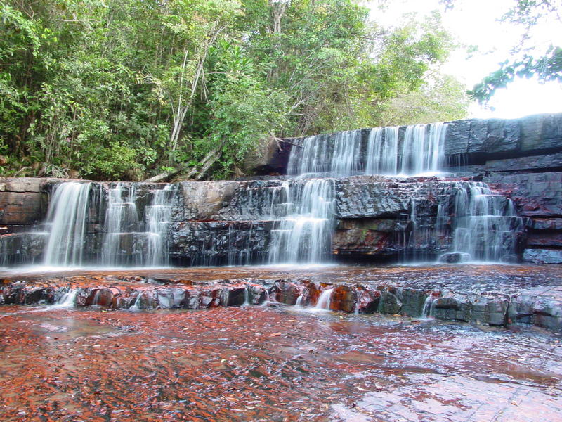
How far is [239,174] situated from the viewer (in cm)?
1438

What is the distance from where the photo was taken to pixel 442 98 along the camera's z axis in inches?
965

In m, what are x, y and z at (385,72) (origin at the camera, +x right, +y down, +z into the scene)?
(4.49, -5.97, 17.23)

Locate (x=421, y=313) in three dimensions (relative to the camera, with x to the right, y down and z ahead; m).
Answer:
(1.70, 1.24, 4.86)

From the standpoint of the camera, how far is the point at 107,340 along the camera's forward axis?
146 inches

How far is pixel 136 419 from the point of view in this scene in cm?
213

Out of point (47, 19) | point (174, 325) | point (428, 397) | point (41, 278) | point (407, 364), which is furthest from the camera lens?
point (47, 19)

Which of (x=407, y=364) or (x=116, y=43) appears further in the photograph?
(x=116, y=43)

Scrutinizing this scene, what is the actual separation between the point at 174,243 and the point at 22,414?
7067 millimetres

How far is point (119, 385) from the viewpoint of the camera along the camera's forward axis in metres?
2.60

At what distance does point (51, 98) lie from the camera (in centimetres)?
1067

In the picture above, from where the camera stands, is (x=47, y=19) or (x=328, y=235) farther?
(x=47, y=19)

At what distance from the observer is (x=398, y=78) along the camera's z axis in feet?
59.6

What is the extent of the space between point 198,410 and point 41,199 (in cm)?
938

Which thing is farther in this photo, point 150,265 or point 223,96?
point 223,96

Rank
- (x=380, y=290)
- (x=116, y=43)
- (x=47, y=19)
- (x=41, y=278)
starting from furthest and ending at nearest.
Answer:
1. (x=116, y=43)
2. (x=47, y=19)
3. (x=41, y=278)
4. (x=380, y=290)

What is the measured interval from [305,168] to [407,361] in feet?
36.0

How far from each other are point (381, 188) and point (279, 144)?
6.42 metres

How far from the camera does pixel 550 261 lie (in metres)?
8.46

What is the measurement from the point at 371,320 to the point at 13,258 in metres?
8.31

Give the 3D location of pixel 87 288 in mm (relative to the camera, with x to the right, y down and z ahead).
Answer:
(-2708, 1076, 5602)

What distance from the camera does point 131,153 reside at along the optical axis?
12039mm

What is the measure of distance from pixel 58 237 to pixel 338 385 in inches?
347
